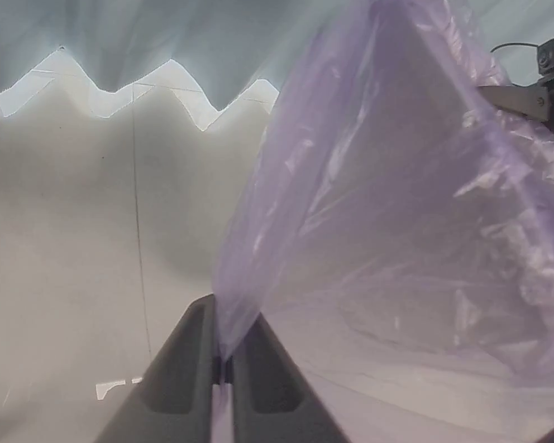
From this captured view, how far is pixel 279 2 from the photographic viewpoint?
0.301 meters

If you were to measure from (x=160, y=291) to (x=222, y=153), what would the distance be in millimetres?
263

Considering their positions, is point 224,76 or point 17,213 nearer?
point 17,213

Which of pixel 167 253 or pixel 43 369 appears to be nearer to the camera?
pixel 43 369

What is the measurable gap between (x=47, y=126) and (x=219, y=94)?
292 mm

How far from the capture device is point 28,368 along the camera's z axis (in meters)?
0.268

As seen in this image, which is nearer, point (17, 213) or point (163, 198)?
point (17, 213)

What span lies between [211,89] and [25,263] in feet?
1.311

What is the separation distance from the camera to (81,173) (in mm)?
356

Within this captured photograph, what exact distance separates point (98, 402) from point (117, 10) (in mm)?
485

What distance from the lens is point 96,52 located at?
294 mm

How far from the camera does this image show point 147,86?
45.2 cm

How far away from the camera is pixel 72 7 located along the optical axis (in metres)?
0.254

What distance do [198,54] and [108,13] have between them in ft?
0.650

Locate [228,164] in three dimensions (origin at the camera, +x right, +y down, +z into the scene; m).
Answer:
(-0.086, -0.101, 0.513)

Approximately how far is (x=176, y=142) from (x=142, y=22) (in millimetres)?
217

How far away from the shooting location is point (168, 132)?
0.455 metres

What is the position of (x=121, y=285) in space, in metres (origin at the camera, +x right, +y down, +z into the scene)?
(-0.205, 0.096, 0.362)

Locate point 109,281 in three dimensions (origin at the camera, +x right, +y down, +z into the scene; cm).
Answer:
(-21.9, 9.0, 35.4)

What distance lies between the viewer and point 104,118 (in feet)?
1.283

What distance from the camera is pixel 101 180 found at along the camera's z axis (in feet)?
1.220
